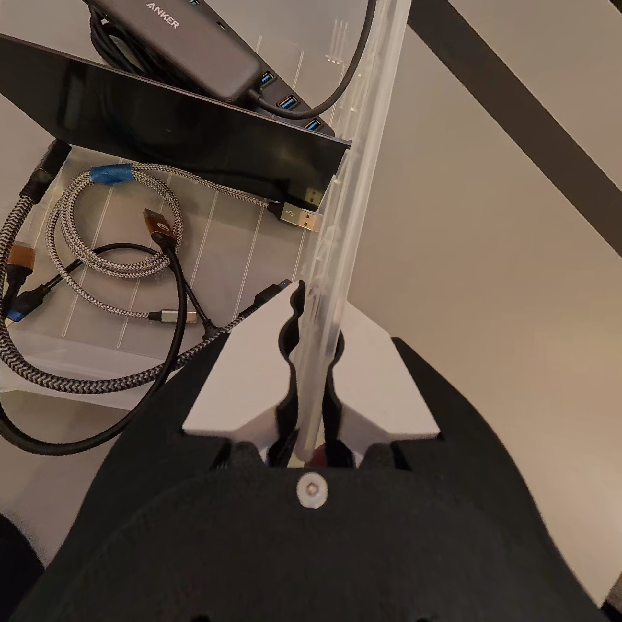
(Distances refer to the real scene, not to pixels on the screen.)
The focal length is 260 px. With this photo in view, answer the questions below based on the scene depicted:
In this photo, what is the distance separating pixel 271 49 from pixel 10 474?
0.350 metres

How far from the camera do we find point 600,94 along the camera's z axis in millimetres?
244

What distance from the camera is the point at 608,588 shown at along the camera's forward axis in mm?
205

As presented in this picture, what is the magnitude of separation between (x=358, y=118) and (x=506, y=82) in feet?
0.713

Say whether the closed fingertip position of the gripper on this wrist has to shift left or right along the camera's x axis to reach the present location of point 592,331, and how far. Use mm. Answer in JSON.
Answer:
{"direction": "right", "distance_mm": 239}

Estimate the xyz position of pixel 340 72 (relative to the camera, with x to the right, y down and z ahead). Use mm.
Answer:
(24, -195, 213)

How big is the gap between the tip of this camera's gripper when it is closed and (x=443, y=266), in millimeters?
123

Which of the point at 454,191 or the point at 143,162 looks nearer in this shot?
the point at 143,162

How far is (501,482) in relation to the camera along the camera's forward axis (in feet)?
0.179

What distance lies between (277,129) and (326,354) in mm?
109

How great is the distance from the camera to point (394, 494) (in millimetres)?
49

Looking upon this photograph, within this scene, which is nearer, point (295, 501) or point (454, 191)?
point (295, 501)

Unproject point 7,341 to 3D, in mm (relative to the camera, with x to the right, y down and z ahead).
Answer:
(-147, 15, 127)

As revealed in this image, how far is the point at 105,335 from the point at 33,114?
0.439 feet

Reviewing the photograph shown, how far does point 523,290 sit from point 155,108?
0.924ft

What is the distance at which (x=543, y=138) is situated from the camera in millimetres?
233

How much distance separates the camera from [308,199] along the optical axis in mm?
177

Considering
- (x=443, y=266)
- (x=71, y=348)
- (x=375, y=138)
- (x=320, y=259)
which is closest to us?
(x=375, y=138)

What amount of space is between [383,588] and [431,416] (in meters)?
0.038

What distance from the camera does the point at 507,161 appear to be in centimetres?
22.6

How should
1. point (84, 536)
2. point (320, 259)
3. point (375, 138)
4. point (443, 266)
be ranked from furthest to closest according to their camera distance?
point (443, 266) > point (320, 259) > point (375, 138) > point (84, 536)

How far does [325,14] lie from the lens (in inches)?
8.51

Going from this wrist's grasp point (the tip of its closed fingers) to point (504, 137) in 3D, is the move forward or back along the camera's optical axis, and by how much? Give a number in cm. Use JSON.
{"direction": "forward", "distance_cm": 7.6}

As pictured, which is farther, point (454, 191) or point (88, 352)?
point (454, 191)

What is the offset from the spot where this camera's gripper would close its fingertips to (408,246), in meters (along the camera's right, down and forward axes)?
(0.078, -0.037, 0.056)

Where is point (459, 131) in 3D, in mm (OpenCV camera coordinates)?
(127, -153, 223)

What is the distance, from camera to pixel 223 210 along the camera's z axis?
0.632ft
